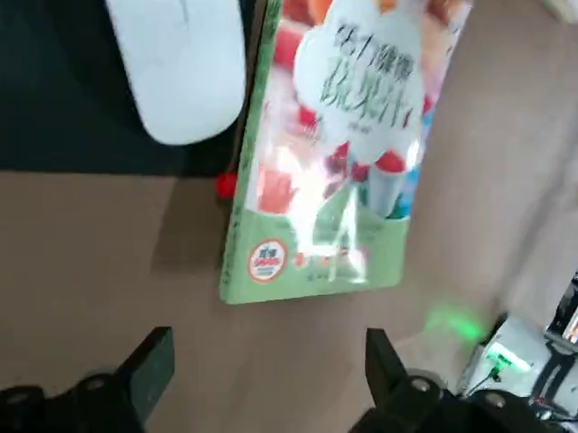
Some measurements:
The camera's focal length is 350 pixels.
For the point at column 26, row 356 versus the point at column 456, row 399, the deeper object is the point at column 26, row 356.
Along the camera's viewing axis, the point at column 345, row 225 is 26 cm out.
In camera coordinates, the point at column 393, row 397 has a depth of 9 cm.
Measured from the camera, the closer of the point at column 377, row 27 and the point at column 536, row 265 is the point at column 377, row 27.
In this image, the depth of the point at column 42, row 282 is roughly 17 cm.
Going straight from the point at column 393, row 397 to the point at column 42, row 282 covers 17 cm.
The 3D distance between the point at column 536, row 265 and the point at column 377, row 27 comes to 83 cm.
